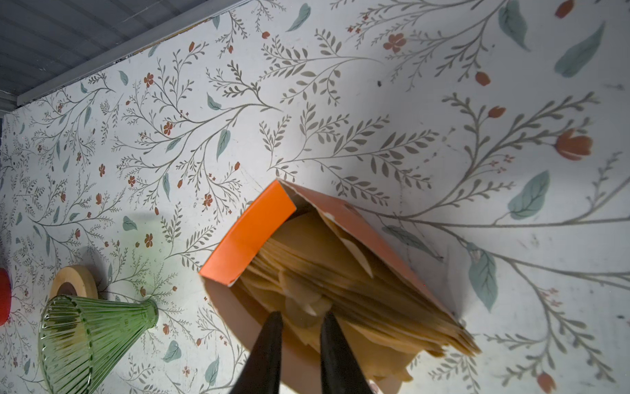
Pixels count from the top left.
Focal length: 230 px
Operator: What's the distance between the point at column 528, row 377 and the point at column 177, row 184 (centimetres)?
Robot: 33.3
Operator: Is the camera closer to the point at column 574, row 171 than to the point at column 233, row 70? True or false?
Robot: true
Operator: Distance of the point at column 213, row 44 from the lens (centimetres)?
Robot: 24.8
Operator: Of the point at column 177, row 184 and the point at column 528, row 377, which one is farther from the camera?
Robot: point at column 177, row 184
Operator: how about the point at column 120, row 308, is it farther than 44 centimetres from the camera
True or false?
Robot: false
